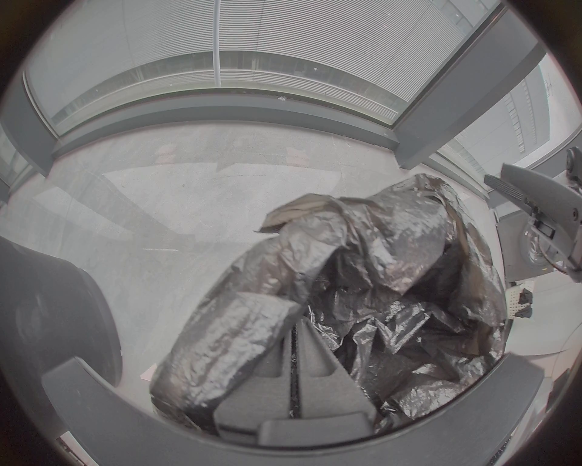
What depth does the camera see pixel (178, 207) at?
approx. 27 centimeters
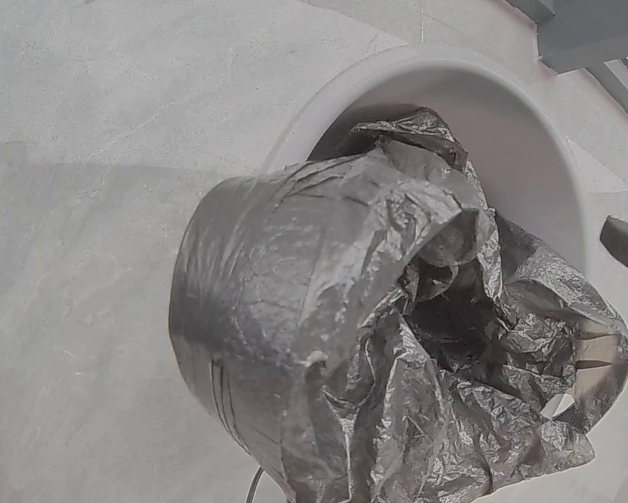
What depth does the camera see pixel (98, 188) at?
approx. 29 centimeters
